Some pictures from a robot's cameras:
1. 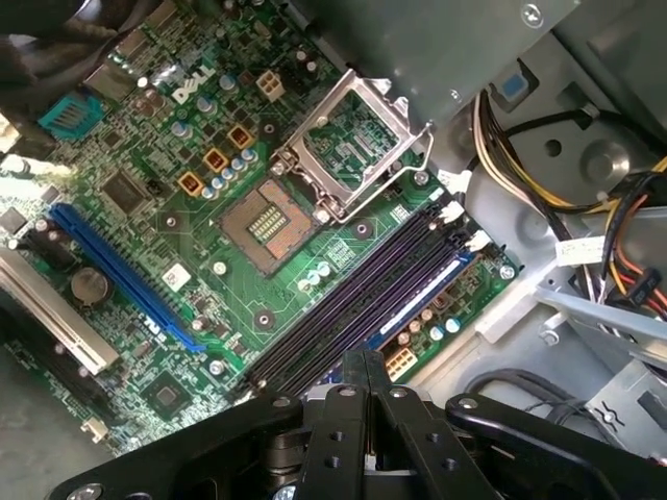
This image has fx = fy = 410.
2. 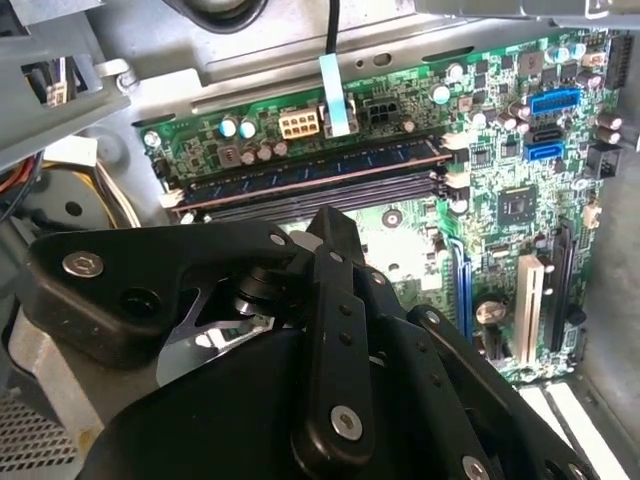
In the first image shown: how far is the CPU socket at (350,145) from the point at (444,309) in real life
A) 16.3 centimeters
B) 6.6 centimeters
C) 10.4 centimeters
C) 10.4 centimeters
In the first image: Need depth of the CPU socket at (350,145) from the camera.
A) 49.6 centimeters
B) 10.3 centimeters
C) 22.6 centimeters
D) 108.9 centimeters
C) 22.6 centimeters
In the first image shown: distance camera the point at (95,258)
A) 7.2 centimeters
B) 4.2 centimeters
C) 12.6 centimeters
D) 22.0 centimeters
D) 22.0 centimeters
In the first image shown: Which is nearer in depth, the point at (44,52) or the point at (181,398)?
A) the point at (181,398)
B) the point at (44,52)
B) the point at (44,52)
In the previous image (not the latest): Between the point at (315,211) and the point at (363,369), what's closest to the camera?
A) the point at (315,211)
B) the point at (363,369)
B) the point at (363,369)
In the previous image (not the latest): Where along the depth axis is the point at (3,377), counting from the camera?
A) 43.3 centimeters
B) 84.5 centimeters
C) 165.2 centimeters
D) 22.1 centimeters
D) 22.1 centimeters
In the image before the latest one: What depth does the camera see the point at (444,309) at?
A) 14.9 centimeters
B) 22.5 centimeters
B) 22.5 centimeters
